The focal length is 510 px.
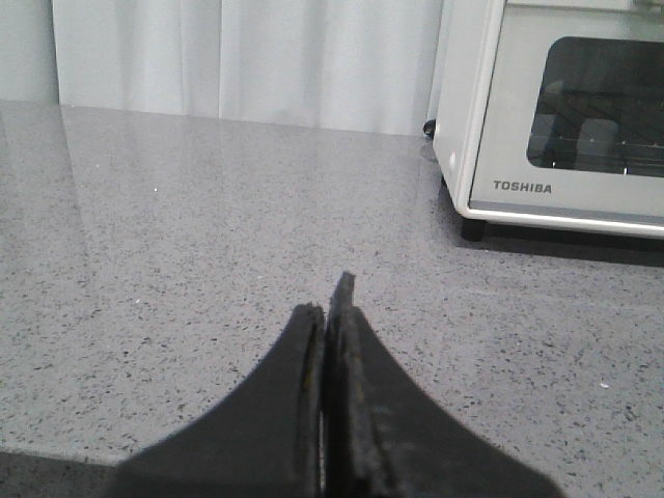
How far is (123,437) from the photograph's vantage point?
206mm

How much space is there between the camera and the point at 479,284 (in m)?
0.340

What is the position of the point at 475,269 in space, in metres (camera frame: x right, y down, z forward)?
(0.101, 0.031, 0.360)

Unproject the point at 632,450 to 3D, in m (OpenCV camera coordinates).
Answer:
(0.125, 0.094, 0.214)

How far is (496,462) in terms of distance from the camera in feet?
0.204

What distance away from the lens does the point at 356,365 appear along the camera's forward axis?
0.089m

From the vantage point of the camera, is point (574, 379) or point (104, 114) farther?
point (104, 114)

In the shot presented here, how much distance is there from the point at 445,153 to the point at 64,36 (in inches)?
24.45

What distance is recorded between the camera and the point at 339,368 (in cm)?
9.8

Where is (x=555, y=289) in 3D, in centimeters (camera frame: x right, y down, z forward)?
(14.7, 4.2, 33.9)

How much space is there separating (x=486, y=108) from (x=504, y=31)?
1.99 inches

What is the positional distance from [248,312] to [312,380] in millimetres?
207

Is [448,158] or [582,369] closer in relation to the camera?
[582,369]

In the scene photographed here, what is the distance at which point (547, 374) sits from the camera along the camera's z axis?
25.7 centimetres

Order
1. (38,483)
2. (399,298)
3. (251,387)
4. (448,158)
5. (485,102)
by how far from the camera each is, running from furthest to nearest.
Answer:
(448,158) > (485,102) > (399,298) > (38,483) > (251,387)

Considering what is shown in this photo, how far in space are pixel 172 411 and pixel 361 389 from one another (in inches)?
6.53

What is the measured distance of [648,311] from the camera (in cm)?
31.8

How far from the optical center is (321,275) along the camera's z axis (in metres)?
0.339

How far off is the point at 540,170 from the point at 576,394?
0.176m

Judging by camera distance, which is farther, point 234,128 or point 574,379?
point 234,128

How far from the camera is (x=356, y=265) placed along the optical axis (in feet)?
1.169

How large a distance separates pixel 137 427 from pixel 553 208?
30.6cm

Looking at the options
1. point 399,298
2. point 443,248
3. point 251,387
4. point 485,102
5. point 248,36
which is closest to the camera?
point 251,387
